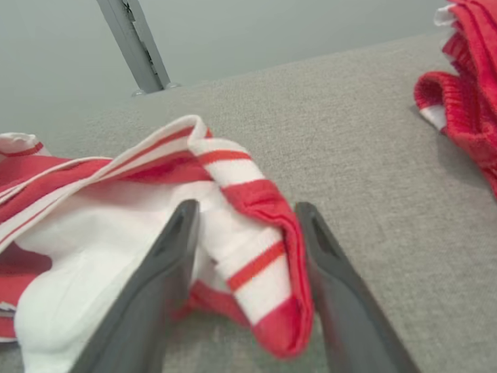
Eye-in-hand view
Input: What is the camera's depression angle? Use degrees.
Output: 42
